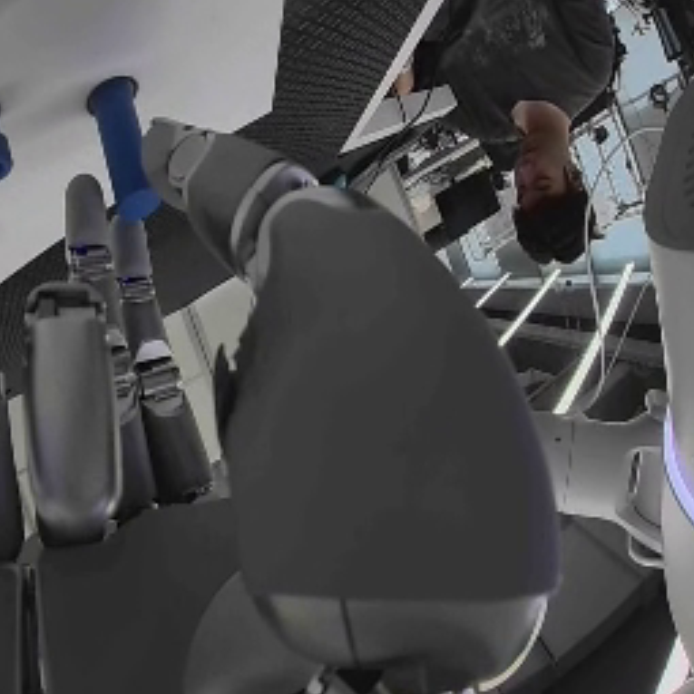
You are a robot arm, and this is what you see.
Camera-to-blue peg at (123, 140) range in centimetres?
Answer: 10.1cm.
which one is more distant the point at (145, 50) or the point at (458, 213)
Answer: The point at (458, 213).
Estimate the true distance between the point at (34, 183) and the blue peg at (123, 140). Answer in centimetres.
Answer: It comes to 6.9cm.
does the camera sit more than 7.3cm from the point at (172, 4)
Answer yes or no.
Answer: yes
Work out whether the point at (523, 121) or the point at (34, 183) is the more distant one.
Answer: The point at (523, 121) lies farther out.
